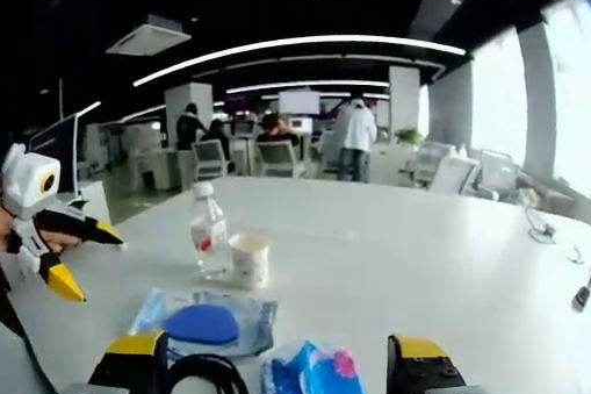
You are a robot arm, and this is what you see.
### If a spotlight sweeping sideways lit the long white strip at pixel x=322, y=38 first and then the bottle at pixel x=208, y=229, which way was it moving, left or right?
left

### If the long white strip were pushed directly away from the bottle at pixel x=208, y=229, would it move to the right or left in the image?
right

### If the gripper always grabs whichever remaining object is closest to the camera, would it grab the long white strip later than the bottle at pixel x=208, y=229?
yes

### Suppose someone stood far beyond both objects, looking straight back toward the camera. Which would be nearer to them, the bottle at pixel x=208, y=229 or the long white strip?
the long white strip

### When handing tools across in bottom-to-top image order, which of the bottle at pixel x=208, y=229 or the long white strip passes over first?
the bottle

